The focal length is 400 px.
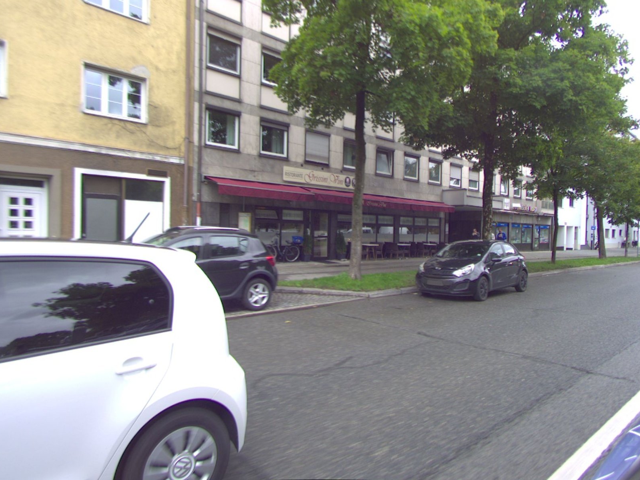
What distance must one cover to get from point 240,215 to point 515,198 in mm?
23870

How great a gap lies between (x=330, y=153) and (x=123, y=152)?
8.70 metres

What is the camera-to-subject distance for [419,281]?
10278mm

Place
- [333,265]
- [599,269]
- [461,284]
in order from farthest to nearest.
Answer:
1. [599,269]
2. [333,265]
3. [461,284]

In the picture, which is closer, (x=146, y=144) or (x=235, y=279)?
(x=235, y=279)

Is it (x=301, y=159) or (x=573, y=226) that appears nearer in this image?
(x=301, y=159)

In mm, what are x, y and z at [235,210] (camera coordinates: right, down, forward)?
(-3168, -1079, 14951)

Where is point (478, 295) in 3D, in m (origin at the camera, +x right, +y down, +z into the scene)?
(3.78, 1.28, 9.44)

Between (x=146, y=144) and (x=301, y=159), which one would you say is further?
(x=301, y=159)

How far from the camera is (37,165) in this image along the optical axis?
10945 millimetres

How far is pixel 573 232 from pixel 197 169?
40.0 meters

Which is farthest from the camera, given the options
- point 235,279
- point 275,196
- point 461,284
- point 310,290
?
point 275,196

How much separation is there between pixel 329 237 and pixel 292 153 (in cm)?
407

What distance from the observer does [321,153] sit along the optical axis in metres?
17.6

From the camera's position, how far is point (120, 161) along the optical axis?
40.4 ft

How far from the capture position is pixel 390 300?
30.9 feet

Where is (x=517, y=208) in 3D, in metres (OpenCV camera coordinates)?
(15.38, -2.38, 30.77)

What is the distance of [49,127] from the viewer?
11118mm

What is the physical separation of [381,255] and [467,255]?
10.7 m

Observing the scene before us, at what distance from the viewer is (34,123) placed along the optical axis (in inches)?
429

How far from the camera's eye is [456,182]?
25286 millimetres

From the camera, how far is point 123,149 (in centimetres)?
1231

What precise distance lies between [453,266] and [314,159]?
9.43m
